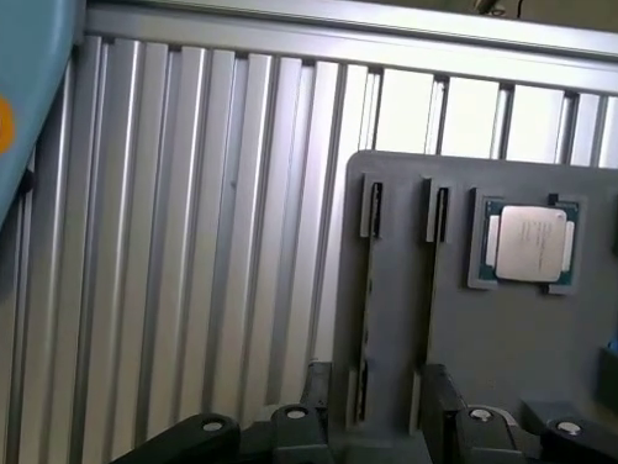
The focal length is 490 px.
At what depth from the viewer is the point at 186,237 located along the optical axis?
298mm

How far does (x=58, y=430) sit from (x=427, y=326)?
237mm

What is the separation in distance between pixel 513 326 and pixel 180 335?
7.94 inches

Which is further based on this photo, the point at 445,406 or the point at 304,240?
the point at 304,240

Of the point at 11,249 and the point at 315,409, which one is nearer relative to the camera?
the point at 315,409

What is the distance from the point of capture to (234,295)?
0.977 ft

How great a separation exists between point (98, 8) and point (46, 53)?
2.29 inches

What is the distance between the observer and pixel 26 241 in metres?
0.305

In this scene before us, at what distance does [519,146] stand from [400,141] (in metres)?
0.072

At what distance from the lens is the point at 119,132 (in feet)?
0.973

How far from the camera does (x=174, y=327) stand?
300 millimetres

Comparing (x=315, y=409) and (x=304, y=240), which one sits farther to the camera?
(x=304, y=240)

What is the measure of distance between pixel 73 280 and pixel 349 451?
19.7 cm

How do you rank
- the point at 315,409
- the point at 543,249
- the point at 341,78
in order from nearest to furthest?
the point at 315,409
the point at 543,249
the point at 341,78

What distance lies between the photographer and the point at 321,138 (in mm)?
290

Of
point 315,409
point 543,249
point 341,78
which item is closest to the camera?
point 315,409

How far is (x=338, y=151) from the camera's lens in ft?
0.951

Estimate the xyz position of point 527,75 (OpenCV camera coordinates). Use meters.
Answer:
(0.130, -0.093, 0.281)

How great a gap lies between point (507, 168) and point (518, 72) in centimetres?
5.8

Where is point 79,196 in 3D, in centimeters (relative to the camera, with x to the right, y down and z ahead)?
(-13.8, -2.1, 30.0)

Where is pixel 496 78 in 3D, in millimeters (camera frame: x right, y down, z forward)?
(111, -91, 282)

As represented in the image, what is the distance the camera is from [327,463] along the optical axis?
8.5cm

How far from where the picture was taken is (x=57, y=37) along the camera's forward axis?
0.253 m
